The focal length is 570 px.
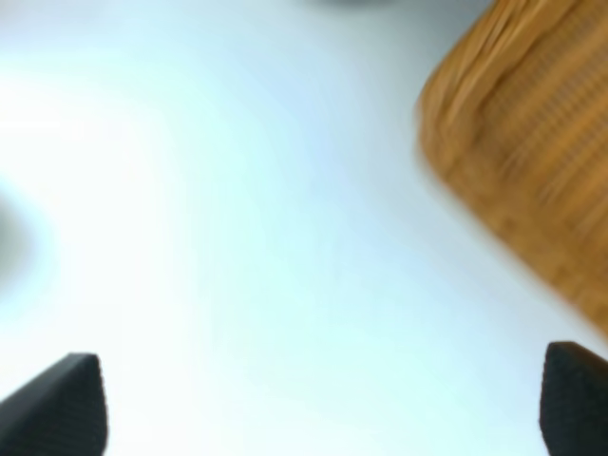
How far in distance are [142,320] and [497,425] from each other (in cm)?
19.5

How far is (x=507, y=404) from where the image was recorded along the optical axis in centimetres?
31.0

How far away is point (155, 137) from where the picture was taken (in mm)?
268

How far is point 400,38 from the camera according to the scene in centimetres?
27.5

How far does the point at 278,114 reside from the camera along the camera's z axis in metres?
0.273

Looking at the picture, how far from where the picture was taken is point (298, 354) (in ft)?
0.960

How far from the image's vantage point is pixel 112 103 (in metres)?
0.264

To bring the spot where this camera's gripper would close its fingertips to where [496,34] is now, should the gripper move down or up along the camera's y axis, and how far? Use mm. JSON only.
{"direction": "up", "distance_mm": 106}

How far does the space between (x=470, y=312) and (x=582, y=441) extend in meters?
0.199

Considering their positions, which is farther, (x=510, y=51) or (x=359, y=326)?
(x=359, y=326)

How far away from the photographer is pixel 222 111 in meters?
0.270

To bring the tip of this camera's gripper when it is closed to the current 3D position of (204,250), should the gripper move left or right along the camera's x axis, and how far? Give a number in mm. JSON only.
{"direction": "left", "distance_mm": 52}

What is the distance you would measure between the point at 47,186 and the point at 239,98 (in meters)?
0.098

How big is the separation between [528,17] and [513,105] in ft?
0.157

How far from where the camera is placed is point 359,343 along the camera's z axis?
0.967 ft

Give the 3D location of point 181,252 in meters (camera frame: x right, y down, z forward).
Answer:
(-0.058, 0.010, 0.278)

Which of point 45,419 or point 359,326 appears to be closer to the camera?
point 45,419

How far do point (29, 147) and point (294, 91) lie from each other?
0.124 meters

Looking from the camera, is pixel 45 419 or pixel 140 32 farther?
pixel 140 32

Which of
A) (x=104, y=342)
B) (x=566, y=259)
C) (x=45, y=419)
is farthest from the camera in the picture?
(x=104, y=342)

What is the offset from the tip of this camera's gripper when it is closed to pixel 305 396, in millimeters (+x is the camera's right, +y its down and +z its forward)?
(-3, 54, 177)

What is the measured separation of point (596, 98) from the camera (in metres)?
0.270

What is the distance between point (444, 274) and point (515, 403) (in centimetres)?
8.3

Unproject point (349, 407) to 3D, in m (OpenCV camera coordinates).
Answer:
(0.024, 0.091, 0.300)

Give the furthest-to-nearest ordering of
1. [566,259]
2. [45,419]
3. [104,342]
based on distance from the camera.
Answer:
[104,342]
[566,259]
[45,419]

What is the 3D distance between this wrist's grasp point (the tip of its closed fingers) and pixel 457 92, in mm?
144

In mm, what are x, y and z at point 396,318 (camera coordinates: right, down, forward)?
(48, 45, 295)
